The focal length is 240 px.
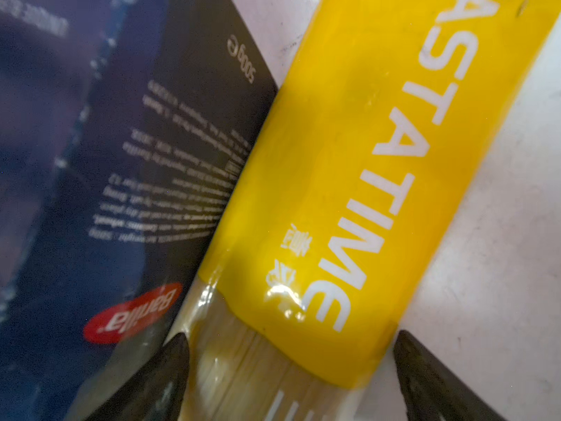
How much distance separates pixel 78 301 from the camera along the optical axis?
0.064 m

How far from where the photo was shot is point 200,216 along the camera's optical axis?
0.092 m

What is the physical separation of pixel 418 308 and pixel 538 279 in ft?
0.138

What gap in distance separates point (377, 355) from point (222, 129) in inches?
3.61

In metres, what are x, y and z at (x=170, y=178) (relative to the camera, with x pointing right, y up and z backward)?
(-0.033, 0.009, -0.072)

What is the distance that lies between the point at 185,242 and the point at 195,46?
0.060 meters

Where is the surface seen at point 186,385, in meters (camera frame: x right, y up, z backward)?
(-0.036, -0.063, -0.091)

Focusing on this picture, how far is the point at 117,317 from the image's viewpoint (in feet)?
0.244

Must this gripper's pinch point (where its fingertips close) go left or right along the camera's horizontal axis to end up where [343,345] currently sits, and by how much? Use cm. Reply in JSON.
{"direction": "right", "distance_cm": 1.9}

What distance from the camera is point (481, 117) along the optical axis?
73 mm

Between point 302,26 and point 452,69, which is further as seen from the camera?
point 302,26

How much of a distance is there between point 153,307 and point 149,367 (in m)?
0.019

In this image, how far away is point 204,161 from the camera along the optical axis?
8.2 cm

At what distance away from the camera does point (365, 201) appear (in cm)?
7.9

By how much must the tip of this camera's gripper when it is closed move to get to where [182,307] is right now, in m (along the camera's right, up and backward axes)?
(-0.042, 0.012, -0.005)

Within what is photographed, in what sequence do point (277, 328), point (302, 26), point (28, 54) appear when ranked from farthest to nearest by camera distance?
point (302, 26) > point (277, 328) > point (28, 54)

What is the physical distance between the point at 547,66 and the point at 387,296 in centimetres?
10.5

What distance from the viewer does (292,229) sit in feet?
0.274

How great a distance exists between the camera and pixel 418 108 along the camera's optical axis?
0.075 metres

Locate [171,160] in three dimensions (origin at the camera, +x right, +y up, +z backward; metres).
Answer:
(-0.032, 0.014, -0.070)

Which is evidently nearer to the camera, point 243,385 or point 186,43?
point 186,43

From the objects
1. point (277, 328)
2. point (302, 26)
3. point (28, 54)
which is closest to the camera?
point (28, 54)

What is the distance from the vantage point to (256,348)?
0.277ft

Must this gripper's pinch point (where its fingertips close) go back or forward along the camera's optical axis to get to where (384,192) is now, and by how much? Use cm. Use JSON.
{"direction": "back", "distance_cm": 1.7}

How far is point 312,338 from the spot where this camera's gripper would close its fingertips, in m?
0.019

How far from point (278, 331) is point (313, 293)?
0.018 metres
